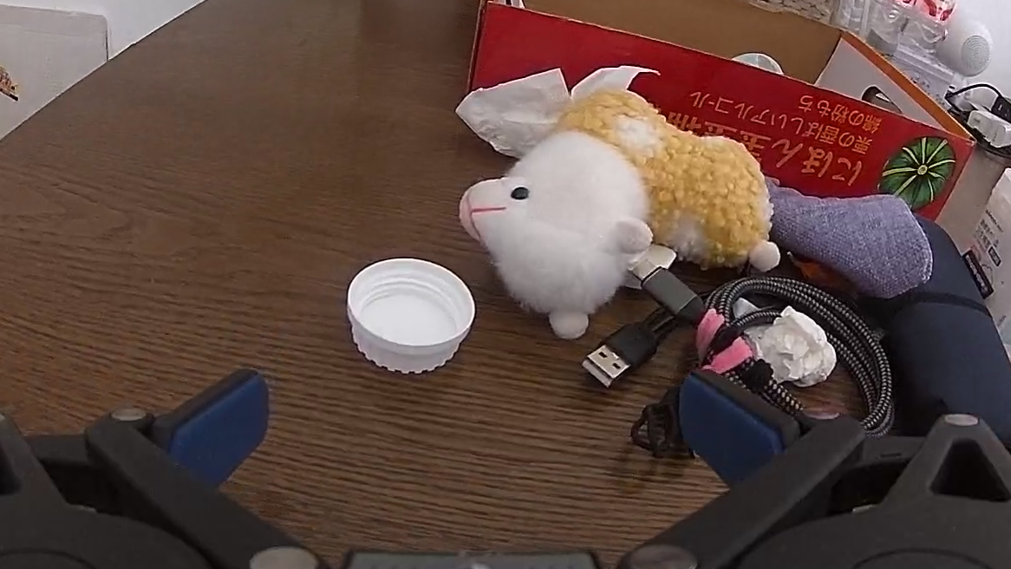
### I'm trying to tell which is farther from the camera, the purple cloth located at (853, 229) or the white-and-yellow plush animal located at (619, 212). Format: JSON
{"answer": "purple cloth"}

### i need the depth for the white bottle cap located at (408, 315)
Use centimeters. Format: JSON
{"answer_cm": 20.2}

### width of the white bottle cap located at (408, 315)? Use centimeters. Format: JSON
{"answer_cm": 4.1}

